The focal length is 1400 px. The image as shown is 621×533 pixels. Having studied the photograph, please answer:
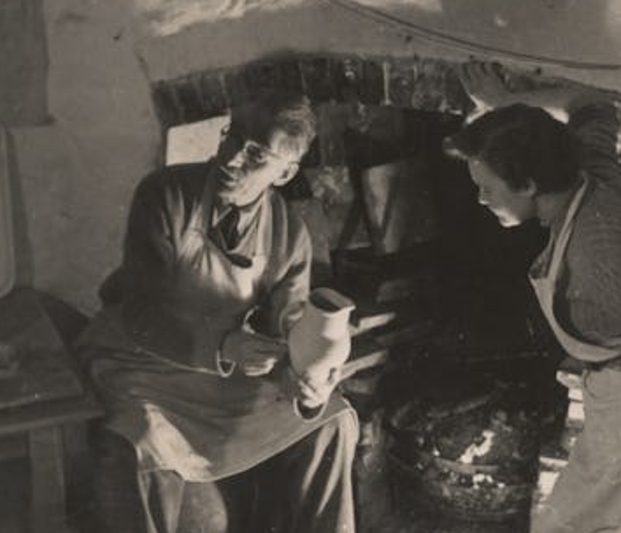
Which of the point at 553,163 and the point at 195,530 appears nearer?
the point at 553,163

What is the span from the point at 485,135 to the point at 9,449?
3.73ft

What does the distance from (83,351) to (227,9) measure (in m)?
0.78

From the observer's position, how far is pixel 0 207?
2.76 meters

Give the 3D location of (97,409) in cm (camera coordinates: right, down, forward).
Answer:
(-43, 29, 285)

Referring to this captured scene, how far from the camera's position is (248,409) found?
9.86 feet

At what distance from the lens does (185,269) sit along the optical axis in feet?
9.67

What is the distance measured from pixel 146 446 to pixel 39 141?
2.21ft

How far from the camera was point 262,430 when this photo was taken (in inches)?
118

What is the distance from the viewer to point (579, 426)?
9.93ft

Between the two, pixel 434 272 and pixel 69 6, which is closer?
pixel 69 6

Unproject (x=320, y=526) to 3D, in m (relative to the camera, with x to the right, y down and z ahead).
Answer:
(0.02, 0.58, 3.12)

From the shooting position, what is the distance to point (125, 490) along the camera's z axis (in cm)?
293

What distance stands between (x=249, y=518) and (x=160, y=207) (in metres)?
0.75

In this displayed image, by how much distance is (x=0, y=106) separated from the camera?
274 centimetres

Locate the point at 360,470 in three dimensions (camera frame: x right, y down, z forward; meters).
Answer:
(0.12, 0.47, 3.25)

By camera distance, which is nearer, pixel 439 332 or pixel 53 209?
pixel 53 209

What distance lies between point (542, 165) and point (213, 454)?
96cm

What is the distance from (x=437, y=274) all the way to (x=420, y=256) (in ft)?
0.23

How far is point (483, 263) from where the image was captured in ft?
11.1

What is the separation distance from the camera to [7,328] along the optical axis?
2836 millimetres
